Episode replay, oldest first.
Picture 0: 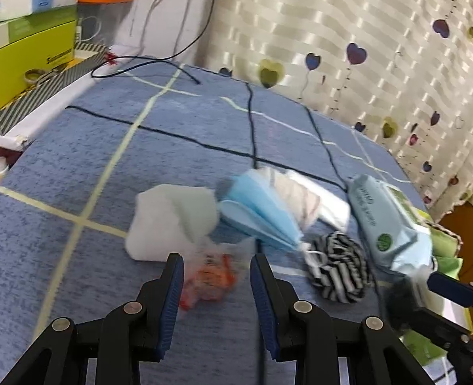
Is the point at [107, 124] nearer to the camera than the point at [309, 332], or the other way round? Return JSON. {"answer": "point at [309, 332]"}
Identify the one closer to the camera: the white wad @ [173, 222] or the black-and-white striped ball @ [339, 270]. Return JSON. {"answer": "white wad"}
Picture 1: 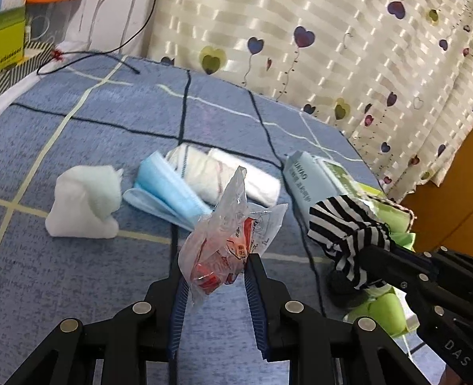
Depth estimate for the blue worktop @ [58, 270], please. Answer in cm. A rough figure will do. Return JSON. {"answer_cm": 15}
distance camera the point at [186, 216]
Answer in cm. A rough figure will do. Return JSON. {"answer_cm": 21}
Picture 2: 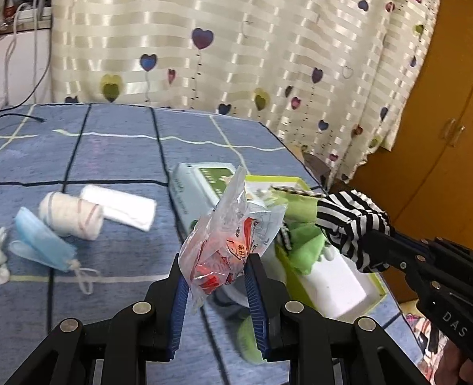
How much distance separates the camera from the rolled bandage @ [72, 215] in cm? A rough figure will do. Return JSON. {"answer_cm": 22}
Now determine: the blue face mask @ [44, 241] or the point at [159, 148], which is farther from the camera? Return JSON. {"answer": "point at [159, 148]"}
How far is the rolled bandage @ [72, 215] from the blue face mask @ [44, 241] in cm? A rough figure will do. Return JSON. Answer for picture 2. {"answer_cm": 5}
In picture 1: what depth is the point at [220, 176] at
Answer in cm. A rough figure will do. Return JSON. {"answer_cm": 25}
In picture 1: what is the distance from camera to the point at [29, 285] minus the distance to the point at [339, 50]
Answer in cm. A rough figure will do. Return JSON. {"answer_cm": -45}
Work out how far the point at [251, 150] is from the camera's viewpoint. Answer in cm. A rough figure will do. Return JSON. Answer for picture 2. {"answer_cm": 57}
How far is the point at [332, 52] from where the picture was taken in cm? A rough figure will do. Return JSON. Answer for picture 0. {"answer_cm": 55}
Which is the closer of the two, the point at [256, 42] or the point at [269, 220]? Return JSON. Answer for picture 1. {"answer": "point at [269, 220]"}
